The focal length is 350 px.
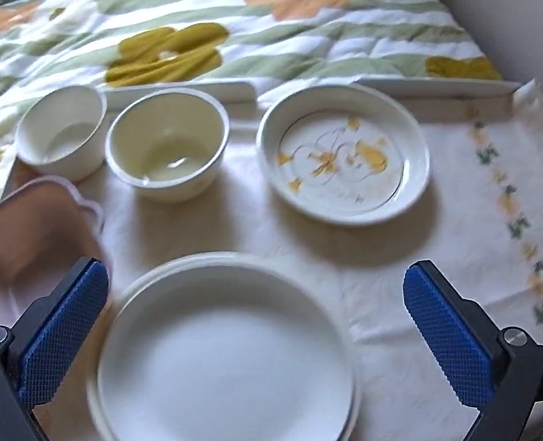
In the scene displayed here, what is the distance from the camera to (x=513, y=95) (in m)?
0.37

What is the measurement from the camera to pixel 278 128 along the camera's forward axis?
0.35 m

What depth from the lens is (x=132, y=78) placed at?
64.0cm

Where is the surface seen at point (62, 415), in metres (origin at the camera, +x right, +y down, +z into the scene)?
(-0.167, 0.171, 0.222)

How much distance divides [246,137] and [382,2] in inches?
29.63

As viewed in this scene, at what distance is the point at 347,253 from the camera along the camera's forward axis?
298 millimetres

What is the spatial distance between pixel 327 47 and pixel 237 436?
0.74m

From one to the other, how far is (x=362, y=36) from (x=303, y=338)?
729mm

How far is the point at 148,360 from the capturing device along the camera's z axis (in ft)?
0.76

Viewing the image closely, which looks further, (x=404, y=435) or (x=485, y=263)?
(x=485, y=263)

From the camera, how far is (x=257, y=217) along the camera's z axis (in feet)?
1.02

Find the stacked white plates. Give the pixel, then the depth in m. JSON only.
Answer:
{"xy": [226, 375], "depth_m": 0.231}

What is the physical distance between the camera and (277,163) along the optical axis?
0.34 metres

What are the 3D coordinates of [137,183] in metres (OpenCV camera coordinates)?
(-0.107, -0.027, 0.266)

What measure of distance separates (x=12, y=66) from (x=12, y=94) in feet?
0.35

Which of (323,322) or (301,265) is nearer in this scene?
(323,322)

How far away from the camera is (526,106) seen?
346mm

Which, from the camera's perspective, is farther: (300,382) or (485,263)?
(485,263)

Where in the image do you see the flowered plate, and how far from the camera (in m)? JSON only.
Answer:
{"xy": [343, 153], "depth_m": 0.346}
